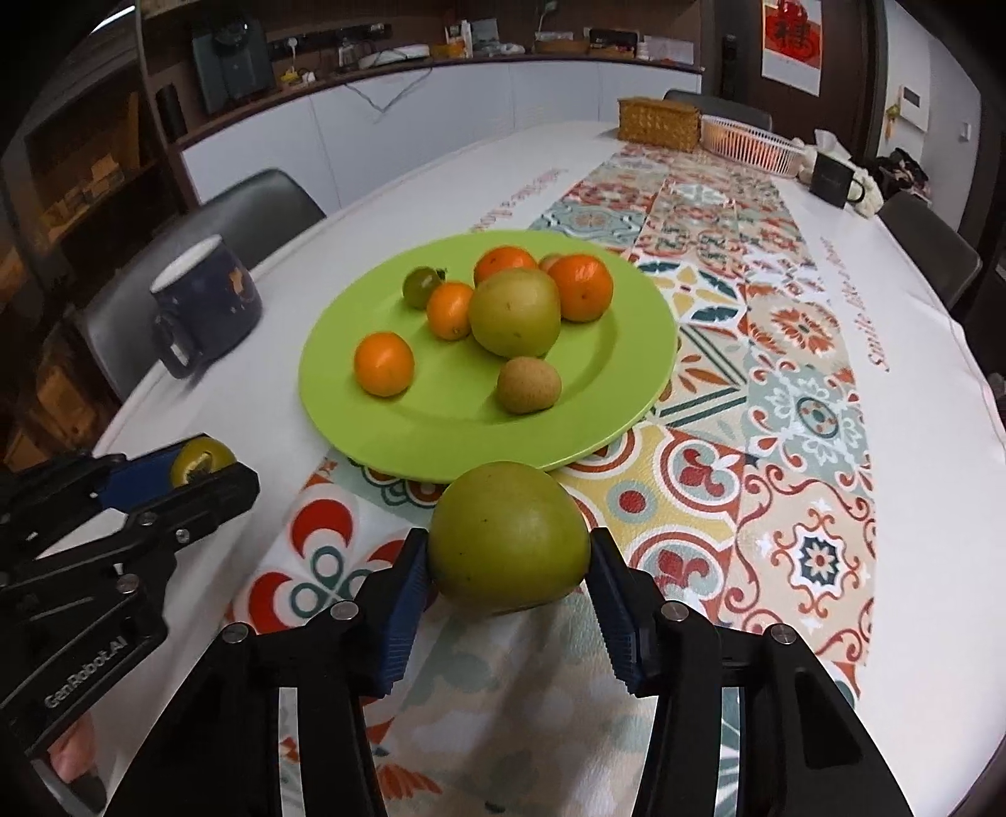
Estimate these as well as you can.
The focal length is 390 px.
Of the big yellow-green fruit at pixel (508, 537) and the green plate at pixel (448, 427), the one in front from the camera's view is the big yellow-green fruit.
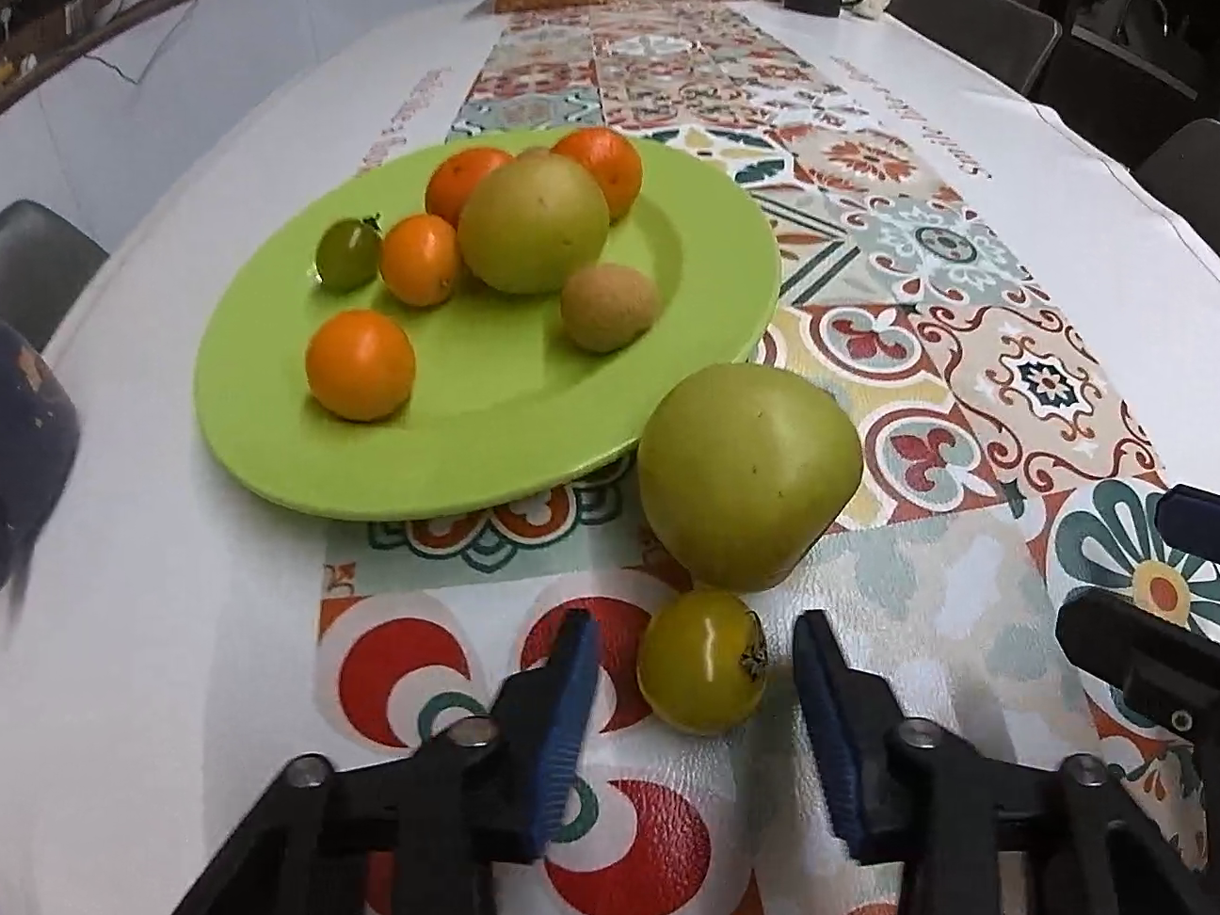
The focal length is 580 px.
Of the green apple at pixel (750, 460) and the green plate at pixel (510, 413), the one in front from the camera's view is the green apple.
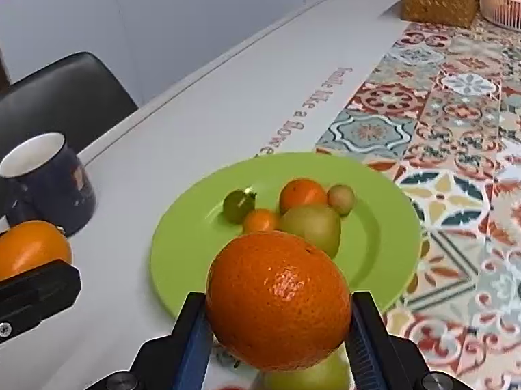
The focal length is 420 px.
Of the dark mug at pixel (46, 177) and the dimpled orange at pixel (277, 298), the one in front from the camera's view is the dimpled orange.
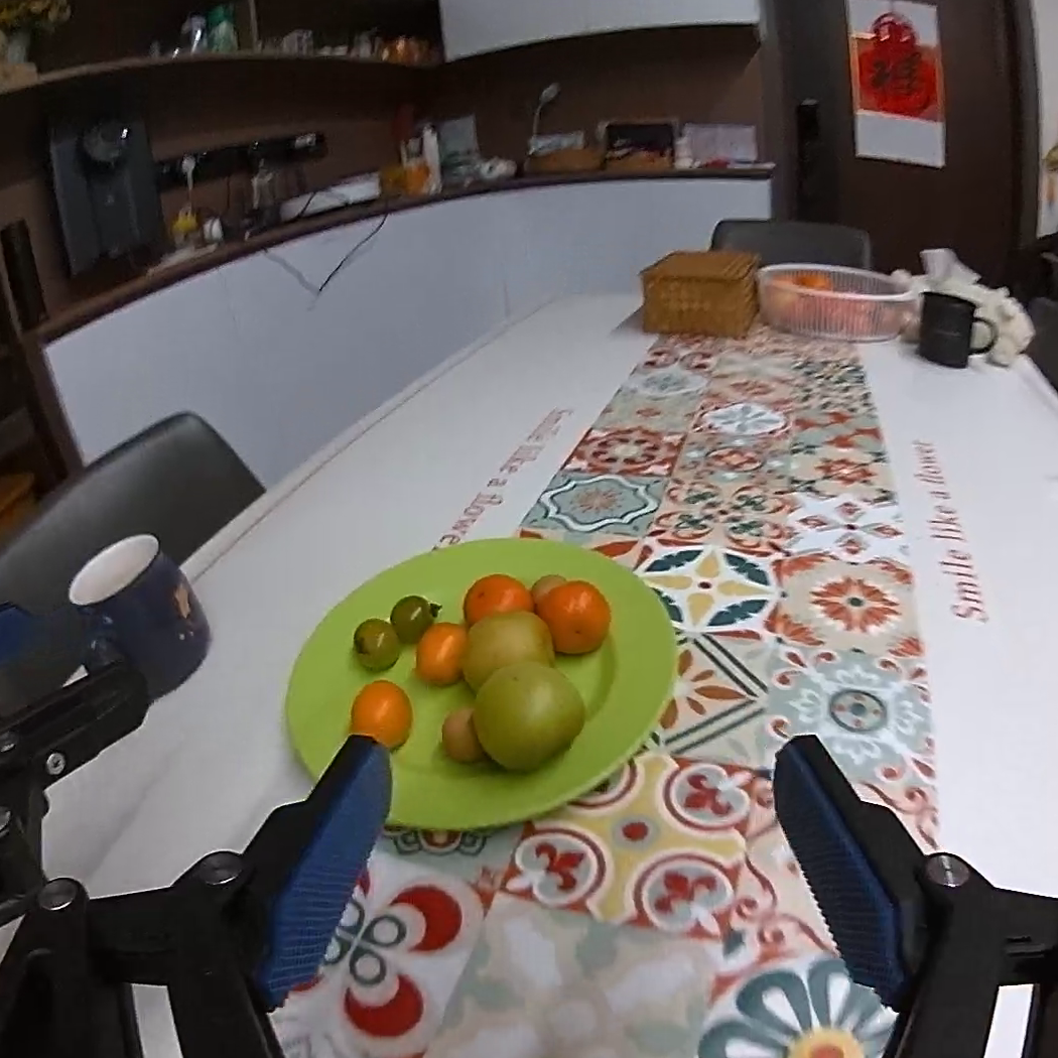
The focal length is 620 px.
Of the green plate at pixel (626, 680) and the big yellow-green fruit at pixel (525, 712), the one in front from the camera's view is the big yellow-green fruit.
